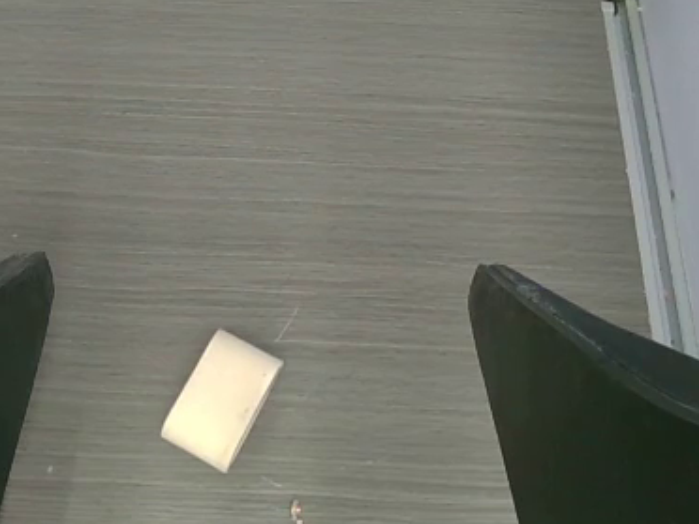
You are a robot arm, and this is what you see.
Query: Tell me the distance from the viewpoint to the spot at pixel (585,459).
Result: The spot at pixel (585,459) sits about 4.1 in away.
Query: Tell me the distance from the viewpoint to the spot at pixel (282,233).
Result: The spot at pixel (282,233) sits about 19.5 in away.
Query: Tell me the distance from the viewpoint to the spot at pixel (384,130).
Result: The spot at pixel (384,130) sits about 20.8 in away.
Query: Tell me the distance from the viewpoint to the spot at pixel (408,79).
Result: The spot at pixel (408,79) sits about 21.5 in away.
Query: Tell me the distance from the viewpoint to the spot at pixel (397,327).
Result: The spot at pixel (397,327) sits about 19.1 in away.
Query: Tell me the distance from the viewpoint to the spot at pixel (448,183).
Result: The spot at pixel (448,183) sits about 20.5 in away.
